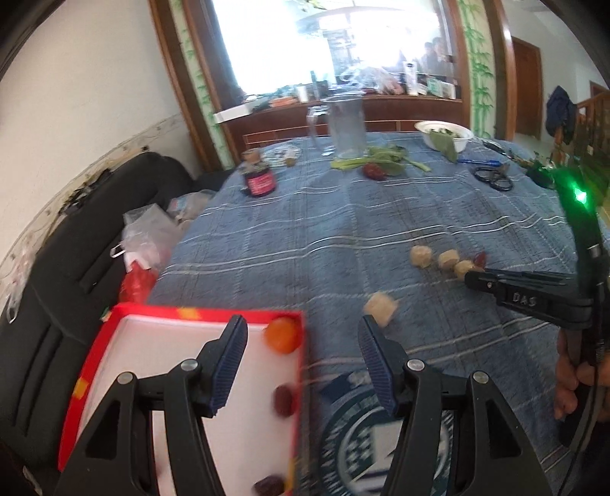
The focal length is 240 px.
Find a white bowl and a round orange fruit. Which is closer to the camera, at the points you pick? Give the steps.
White bowl: at (424, 126), depth ≈ 47.6 cm
Round orange fruit: at (282, 331), depth ≈ 18.8 cm
Compare the depths: 18.8 < 47.6
Closer: round orange fruit
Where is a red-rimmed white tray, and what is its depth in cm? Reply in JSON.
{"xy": [143, 340], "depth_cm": 22.5}
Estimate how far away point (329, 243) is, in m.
0.295
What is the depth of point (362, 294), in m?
0.232
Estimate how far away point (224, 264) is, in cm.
31.1
